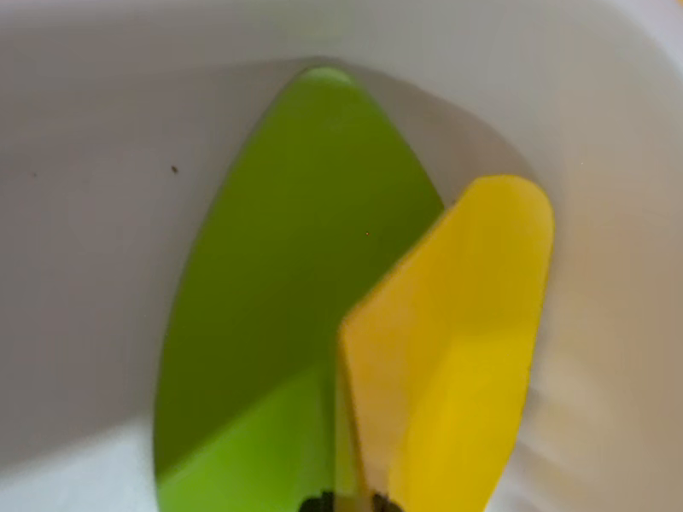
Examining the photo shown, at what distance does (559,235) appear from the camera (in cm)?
10.7

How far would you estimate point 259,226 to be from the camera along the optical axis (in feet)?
0.362

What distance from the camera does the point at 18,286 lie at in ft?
0.338

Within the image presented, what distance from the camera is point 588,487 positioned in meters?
0.122

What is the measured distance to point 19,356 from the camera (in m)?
0.105

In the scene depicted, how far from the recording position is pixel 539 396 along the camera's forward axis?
0.127m

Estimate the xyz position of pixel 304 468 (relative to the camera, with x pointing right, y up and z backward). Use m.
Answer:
(-0.008, -0.041, -0.122)

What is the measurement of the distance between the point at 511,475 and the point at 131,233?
4.07 inches

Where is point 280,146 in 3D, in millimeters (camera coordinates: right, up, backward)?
(-11, 20, -108)

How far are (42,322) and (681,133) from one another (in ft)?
0.353

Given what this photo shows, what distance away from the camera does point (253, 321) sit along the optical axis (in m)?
0.113

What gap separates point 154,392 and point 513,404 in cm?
7.2

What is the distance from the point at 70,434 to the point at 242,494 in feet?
0.115

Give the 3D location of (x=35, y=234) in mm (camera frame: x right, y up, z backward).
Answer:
(-54, 4, -102)

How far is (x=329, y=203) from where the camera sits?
0.113m

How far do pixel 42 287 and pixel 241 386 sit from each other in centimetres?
4.0

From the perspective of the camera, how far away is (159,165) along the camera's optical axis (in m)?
0.107

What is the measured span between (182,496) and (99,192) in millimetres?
58
